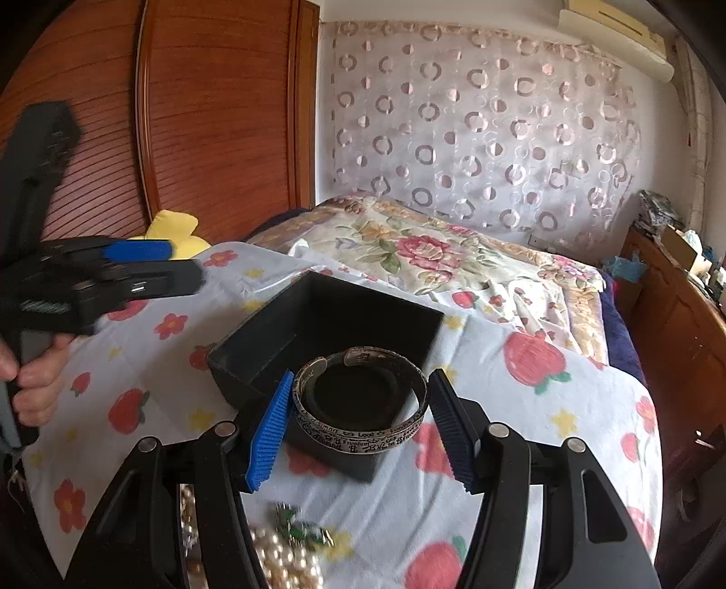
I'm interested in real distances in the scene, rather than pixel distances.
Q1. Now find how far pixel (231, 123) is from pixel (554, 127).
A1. Just about 1806 millimetres.

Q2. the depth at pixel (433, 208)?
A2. 1912 millimetres or so.

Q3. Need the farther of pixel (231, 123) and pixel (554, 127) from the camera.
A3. Pixel (554, 127) is further away.

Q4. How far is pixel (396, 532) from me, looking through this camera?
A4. 128 millimetres, roughly.

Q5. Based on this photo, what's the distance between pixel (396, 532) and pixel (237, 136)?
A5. Somewhere around 1146 millimetres.

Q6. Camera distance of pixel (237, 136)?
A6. 828 millimetres.

